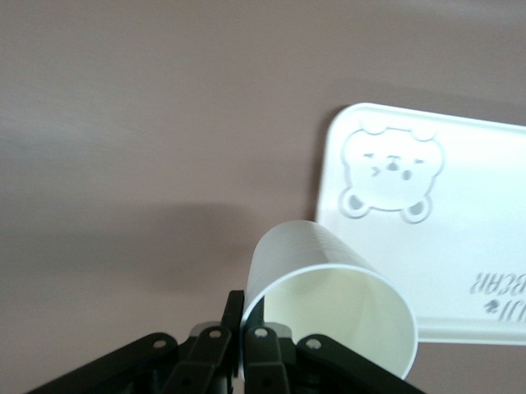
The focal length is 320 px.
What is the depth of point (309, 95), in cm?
27.8
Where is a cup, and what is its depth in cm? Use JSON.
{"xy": [318, 287], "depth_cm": 21.2}
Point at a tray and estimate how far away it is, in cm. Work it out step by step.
Position in the image: (422, 189)
Edge pixels: (419, 340), (424, 112)
Span in the image = √((424 - 419)² + (340 - 112)²) = 228 px
Physical span ≈ 22.5 cm
Distance = focal length · physical span / span in the image = 320 · 22.5 / 228 = 31.6 cm
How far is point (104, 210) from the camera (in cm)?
27.0
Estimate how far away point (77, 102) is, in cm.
25.5
